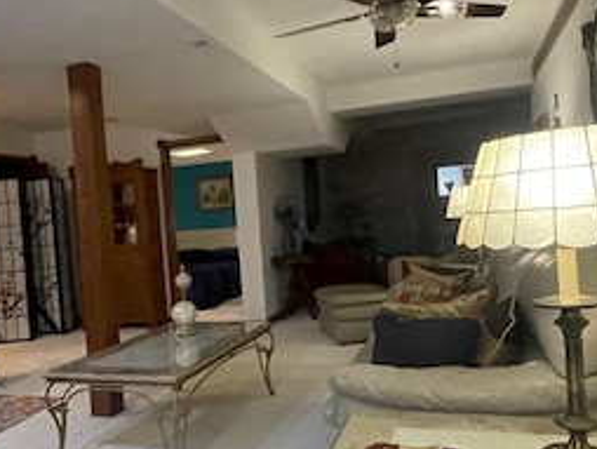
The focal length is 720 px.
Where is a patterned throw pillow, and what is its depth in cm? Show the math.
Position in the image: (445, 306)
Edges: (381, 311), (492, 302)
Size in the image = √((492 - 381)² + (311 - 302)²) = 111 px
Actual size ≈ 46.8 cm
Distance = focal length × actual size / size in the image = 720 × 46.8 / 111 = 303.6 cm
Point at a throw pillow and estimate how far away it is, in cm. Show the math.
Position in the image: (426, 342)
Edges: (374, 339), (478, 342)
Size in the image = √((478 - 374)² + (342 - 339)²) = 104 px
Actual size ≈ 39.1 cm
Distance = focal length × actual size / size in the image = 720 × 39.1 / 104 = 270.7 cm
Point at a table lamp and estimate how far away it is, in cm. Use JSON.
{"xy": [577, 219], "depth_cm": 147.6}
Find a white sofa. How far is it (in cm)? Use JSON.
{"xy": [544, 367], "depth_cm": 232.3}
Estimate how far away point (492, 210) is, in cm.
155.7
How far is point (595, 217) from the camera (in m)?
1.471
